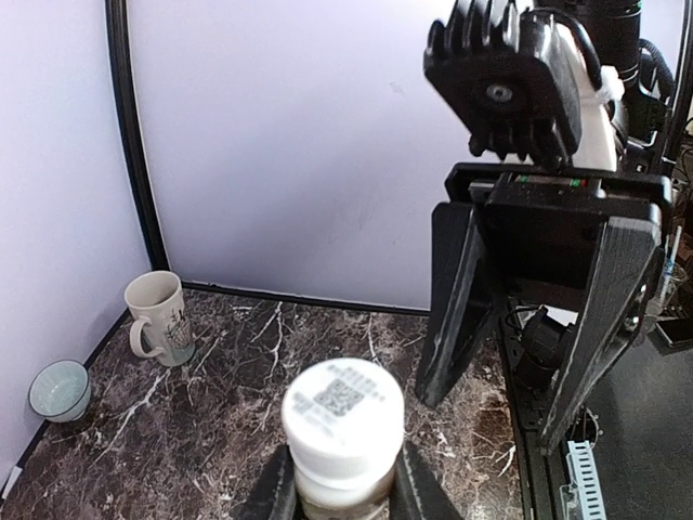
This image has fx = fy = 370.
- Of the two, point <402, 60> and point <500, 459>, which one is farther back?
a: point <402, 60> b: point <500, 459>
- a
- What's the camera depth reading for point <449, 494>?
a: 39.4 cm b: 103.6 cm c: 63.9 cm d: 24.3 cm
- a
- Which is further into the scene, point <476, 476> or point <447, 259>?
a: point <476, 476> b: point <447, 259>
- a
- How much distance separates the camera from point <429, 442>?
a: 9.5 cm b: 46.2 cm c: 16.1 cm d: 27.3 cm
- b
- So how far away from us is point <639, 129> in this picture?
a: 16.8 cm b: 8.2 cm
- a
